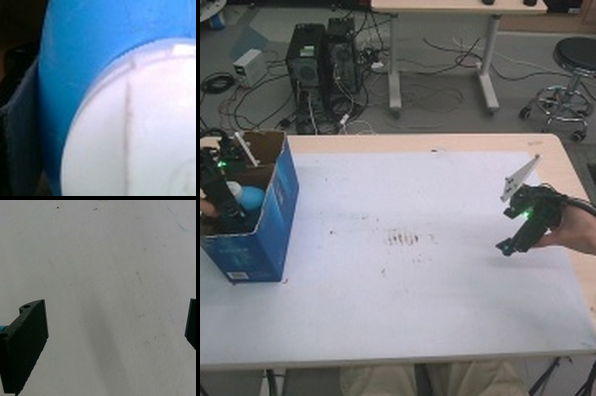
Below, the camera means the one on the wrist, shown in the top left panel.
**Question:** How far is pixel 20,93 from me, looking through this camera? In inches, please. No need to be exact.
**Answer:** 3 in or so.

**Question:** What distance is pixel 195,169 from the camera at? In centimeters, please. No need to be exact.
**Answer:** It's 5 cm away.

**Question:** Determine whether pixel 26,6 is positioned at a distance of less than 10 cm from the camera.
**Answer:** no

